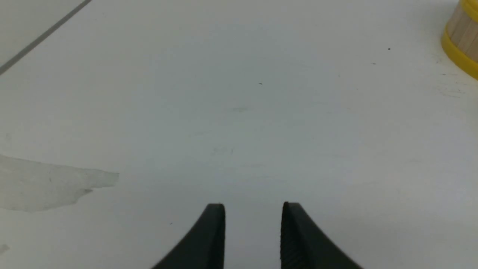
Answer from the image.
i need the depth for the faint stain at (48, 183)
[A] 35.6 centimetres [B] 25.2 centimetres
B
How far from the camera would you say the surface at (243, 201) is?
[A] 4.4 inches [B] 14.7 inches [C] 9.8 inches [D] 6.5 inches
C
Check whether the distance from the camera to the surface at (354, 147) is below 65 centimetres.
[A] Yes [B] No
A
